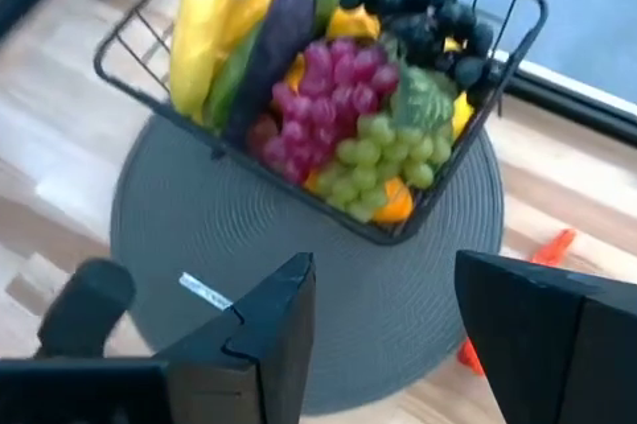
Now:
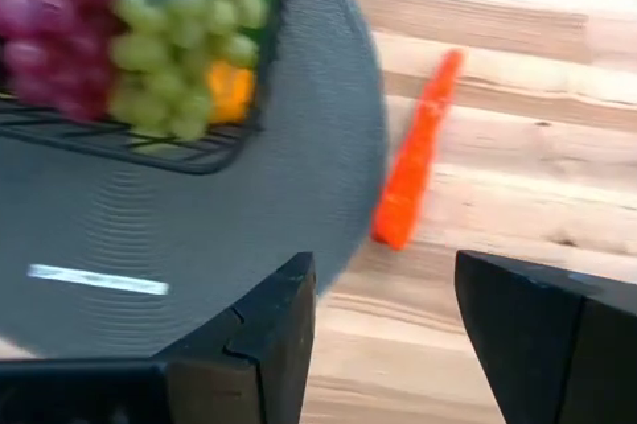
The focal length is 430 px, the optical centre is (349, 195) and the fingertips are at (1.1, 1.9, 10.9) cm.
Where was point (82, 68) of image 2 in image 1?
[315, 150]
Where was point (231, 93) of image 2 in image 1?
[395, 202]
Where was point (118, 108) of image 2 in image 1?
[322, 182]
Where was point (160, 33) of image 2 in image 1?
[381, 145]
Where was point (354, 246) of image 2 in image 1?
[439, 359]
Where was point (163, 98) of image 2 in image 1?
[356, 186]
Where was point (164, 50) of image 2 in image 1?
[377, 156]
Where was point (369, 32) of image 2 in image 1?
[504, 196]
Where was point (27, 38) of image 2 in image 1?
[298, 122]
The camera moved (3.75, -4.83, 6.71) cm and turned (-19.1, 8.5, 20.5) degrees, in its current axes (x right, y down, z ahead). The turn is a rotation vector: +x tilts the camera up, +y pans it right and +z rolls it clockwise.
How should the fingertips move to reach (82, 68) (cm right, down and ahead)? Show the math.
In image 1: (315, 150)
Lens distortion: small
With the camera's turn undone = (315, 150) rotated by (19.1, -8.5, -20.5) degrees = (201, 23)
Disparity in x = 201 − 82 = 119 px
Pixels from centre = 201 − 349 = -148 px
Depth = (focal length × move right − pixels from centre × move ahead) / disparity = (430 × 3.75 − (-148) × 6.71) / 119 = (1612.5 − (-993.08)) / 119 = 2605.58 / 119 = 21.9 cm
Right of the camera ≈ -13.8 cm
Down from the camera ≈ -6.5 cm
From the fingertips = (right, down, depth) − fingertips = (-13.8, -6.5, 21.9) − (1.1, 1.9, 10.9) = (-14.9, -8.4, 11.0) cm
Between the fingers? no
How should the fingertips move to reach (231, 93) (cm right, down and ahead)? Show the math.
In image 1: (395, 202)
Lens distortion: small
With the camera's turn undone = (395, 202) rotated by (19.1, -8.5, -20.5) degrees = (306, 51)
Disparity in x = 306 − 231 = 75 px
Pixels from centre = 306 − 349 = -43 px
Depth = (focal length × move right − pixels from centre × move ahead) / disparity = (430 × 3.75 − (-43) × 6.71) / 75 = (1612.5 − (-288.53)) / 75 = 1901.03 / 75 = 25.3 cm
Right of the camera = (x − centre x) × depth / focal length = (231 − 349) × 25.3 / 430 = -6.9 cm
Down from the camera = (y − centre y) × depth / focal length = (93 − 195) × 25.3 / 430 = -6.0 cm
From the fingertips = (right, down, depth) − fingertips = (-6.9, -6.0, 25.3) − (1.1, 1.9, 10.9) = (-8.0, -7.9, 14.4) cm
Between the fingers? no
